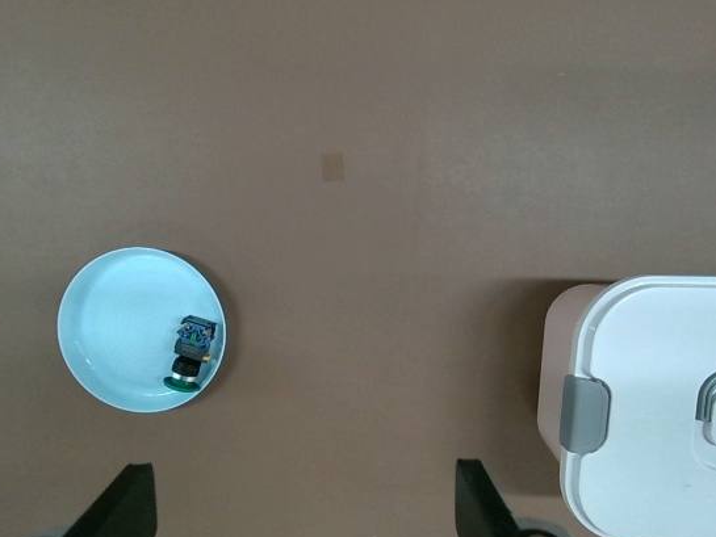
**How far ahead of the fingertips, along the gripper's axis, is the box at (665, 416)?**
25.6 cm more.

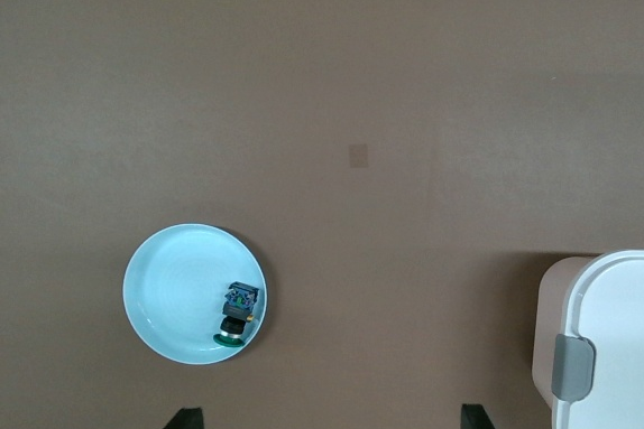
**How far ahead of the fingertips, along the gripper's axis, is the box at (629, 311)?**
25.6 cm more.

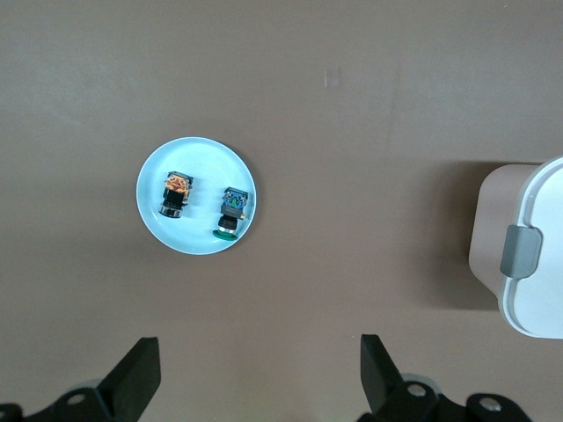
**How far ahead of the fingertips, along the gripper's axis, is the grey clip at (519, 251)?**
24.5 cm more.

